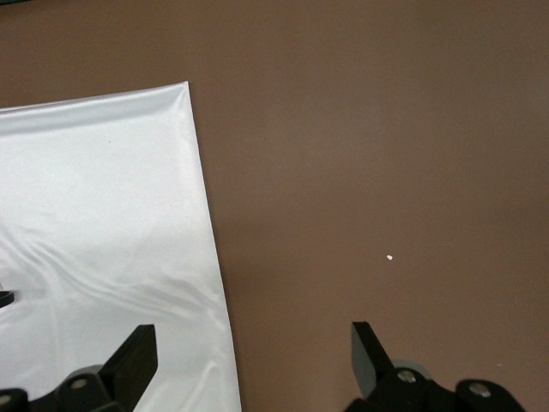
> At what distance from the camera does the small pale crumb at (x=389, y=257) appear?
In this image, the depth of the small pale crumb at (x=389, y=257) is roughly 59.3 cm.
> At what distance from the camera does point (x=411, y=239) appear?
In this image, the depth of point (x=411, y=239) is roughly 59.2 cm.
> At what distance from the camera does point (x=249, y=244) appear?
In this image, the depth of point (x=249, y=244) is roughly 58.3 cm.
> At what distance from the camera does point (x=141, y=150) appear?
In this image, the depth of point (x=141, y=150) is roughly 56.3 cm.
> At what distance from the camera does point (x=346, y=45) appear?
In this image, the depth of point (x=346, y=45) is roughly 56.6 cm.
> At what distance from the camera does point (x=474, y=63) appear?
In this image, the depth of point (x=474, y=63) is roughly 57.4 cm.
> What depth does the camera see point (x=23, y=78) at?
As far as I can tell, point (x=23, y=78) is 55.0 cm from the camera.
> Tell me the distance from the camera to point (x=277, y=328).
Relative to the camera, point (x=277, y=328) sits at a depth of 59.5 cm.
